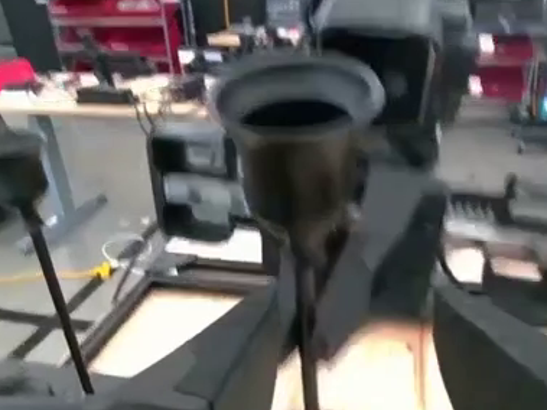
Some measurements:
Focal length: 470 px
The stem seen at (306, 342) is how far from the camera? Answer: Somewhere near 0.13 meters.
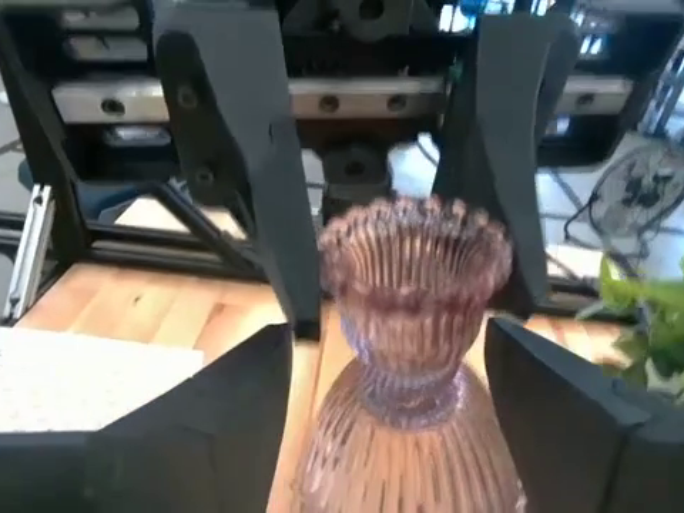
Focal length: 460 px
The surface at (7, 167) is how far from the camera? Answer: Somewhere near 2.64 meters.
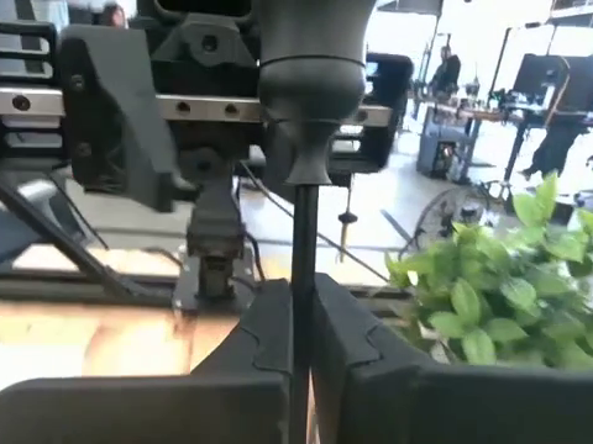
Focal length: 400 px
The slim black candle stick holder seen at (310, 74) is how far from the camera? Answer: Somewhere near 0.09 meters.
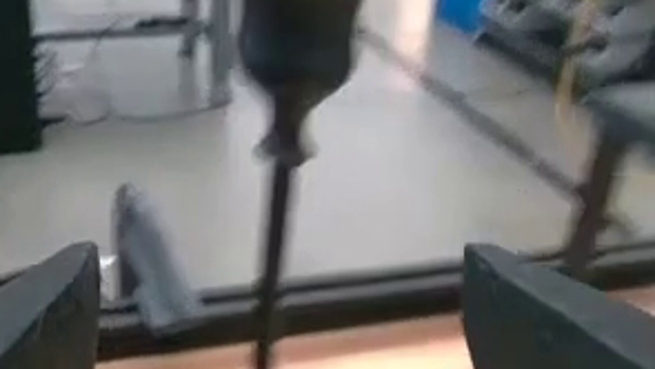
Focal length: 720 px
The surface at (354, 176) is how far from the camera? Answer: Somewhere near 2.38 meters.
